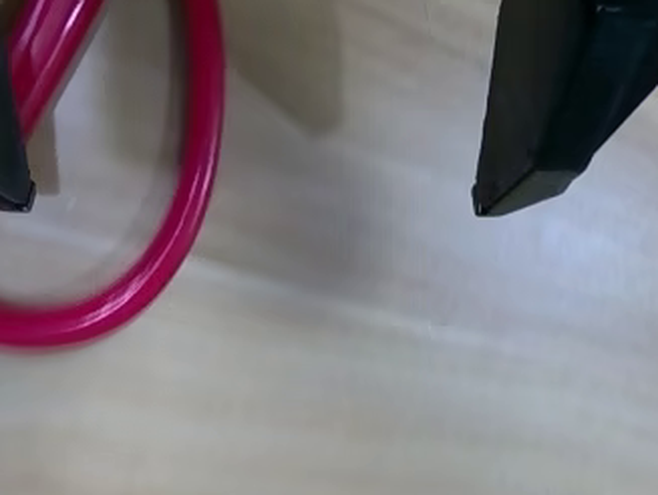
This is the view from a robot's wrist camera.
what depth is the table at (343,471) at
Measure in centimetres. About 16.5 centimetres.
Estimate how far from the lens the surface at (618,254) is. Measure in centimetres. About 17.0 centimetres.
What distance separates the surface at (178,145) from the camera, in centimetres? About 13.9 centimetres.
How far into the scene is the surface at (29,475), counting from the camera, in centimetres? About 14.7 centimetres.
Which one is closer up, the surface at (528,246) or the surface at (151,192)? The surface at (151,192).
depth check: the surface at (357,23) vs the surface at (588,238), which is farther The surface at (588,238).
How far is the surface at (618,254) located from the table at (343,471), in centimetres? About 7.4 centimetres.
